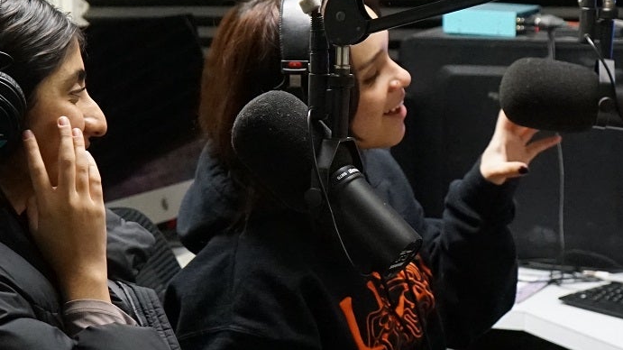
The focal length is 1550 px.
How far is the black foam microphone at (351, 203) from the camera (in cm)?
144.4
